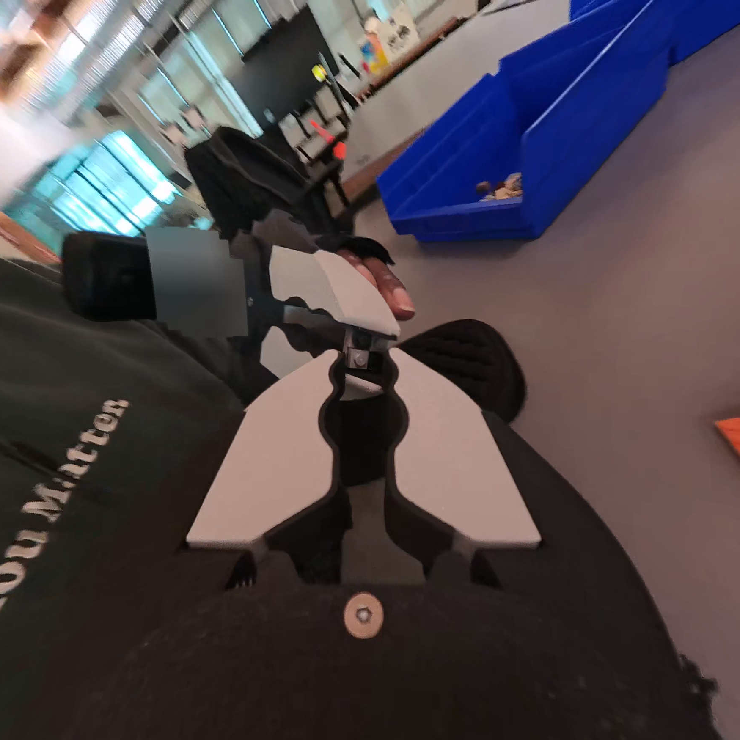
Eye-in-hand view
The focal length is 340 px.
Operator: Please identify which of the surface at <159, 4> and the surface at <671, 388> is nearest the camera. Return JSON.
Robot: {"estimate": "surface at <671, 388>"}
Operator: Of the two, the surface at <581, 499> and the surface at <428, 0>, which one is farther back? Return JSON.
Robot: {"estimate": "surface at <428, 0>"}
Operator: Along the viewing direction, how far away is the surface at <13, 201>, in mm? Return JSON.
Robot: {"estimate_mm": 4203}
